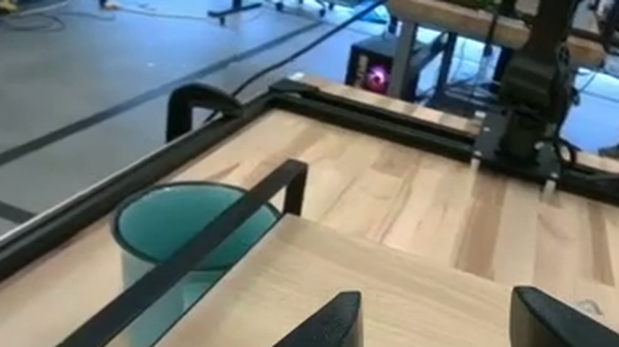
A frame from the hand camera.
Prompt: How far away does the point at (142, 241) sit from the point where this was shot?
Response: 15.5 inches from the camera.

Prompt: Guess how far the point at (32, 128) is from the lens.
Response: Approximately 103.7 inches.

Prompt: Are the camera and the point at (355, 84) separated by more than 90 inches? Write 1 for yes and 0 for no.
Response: 1

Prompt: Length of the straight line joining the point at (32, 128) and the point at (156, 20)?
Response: They're about 78.3 inches apart.

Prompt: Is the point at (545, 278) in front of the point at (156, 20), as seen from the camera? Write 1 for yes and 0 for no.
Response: 1

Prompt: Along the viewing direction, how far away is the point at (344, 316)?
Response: Close to 3.6 inches.

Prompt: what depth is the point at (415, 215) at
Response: 25.4 inches from the camera.

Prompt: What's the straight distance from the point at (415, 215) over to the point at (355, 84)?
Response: Somewhere around 86.7 inches.

